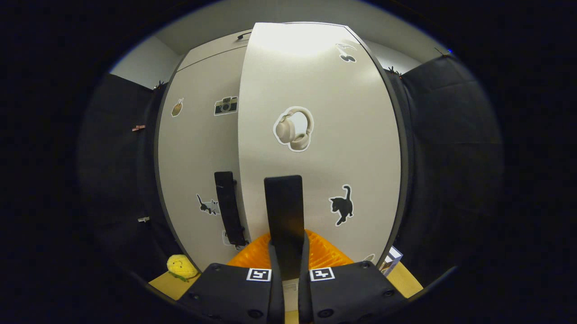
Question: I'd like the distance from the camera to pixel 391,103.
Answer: About 15.0 cm.

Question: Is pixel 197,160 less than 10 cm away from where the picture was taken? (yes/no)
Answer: No.

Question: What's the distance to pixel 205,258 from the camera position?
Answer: About 18.9 cm.

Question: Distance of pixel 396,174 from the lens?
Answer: Its depth is about 15.8 cm.

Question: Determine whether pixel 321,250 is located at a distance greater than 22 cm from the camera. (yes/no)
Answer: No.

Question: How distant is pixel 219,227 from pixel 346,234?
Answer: About 18.1 cm.

